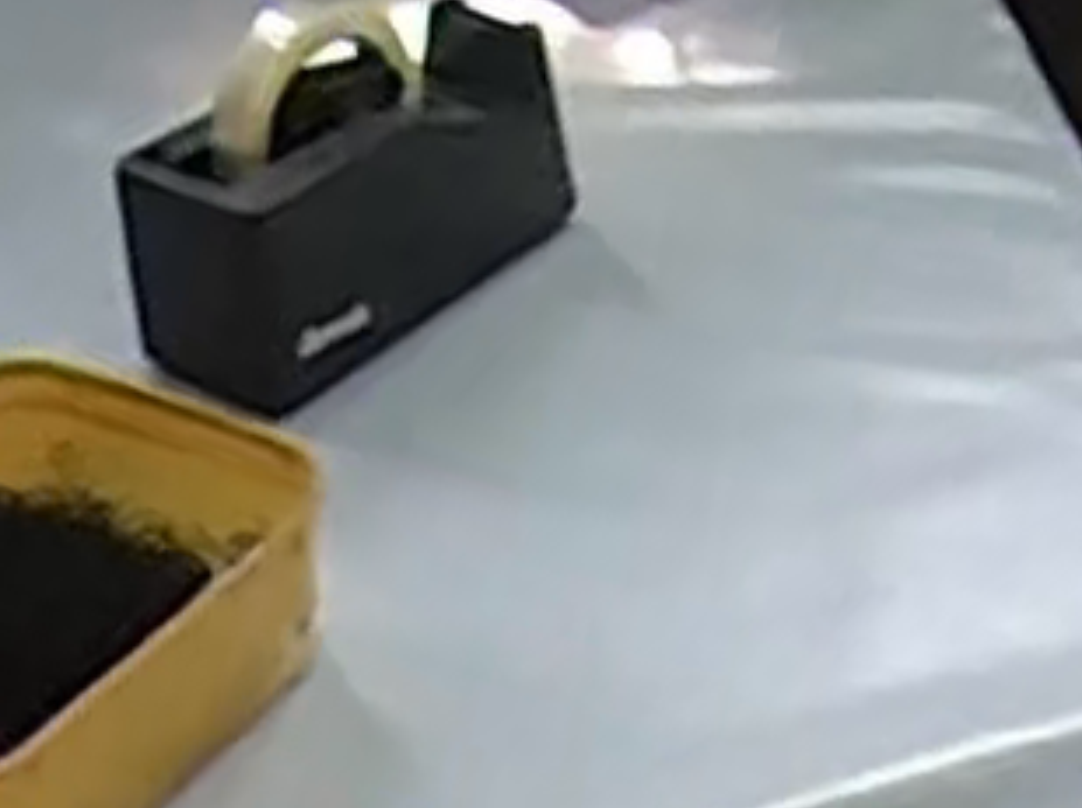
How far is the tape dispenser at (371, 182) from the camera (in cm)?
98.0
